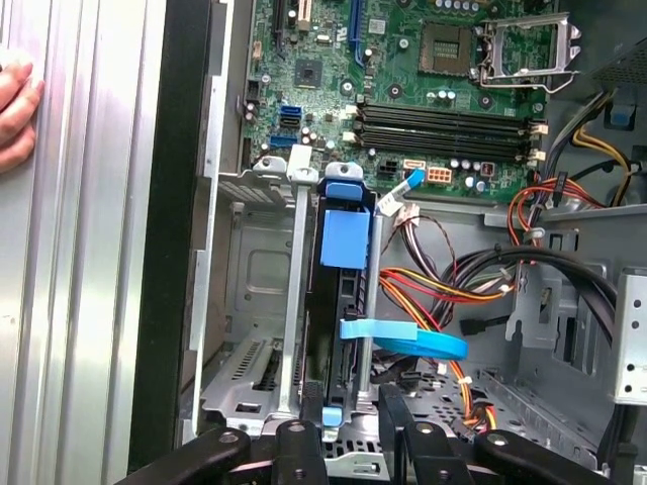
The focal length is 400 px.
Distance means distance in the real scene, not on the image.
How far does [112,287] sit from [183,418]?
0.686ft

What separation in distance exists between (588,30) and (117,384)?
467mm

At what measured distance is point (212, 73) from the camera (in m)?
0.171

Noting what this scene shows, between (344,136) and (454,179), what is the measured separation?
9.7 cm

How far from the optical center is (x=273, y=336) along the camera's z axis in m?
0.335

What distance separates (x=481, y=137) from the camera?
0.320m

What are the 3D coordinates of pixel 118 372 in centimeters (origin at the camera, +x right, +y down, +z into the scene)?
(-17.7, 10.8, 34.2)

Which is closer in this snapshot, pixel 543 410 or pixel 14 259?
pixel 543 410

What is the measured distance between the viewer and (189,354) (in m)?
0.174

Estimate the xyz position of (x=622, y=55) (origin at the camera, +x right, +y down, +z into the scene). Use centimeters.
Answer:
(19.5, -12.6, 25.8)

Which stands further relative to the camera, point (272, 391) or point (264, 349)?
point (264, 349)

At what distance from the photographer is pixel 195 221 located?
17.0cm

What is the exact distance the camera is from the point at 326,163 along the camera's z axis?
1.057 feet

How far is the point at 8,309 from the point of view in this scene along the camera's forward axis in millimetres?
338

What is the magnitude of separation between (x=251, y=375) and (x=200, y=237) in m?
0.103

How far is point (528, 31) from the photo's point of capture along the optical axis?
0.321 m

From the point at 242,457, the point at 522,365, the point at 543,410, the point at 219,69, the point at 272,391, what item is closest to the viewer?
the point at 242,457
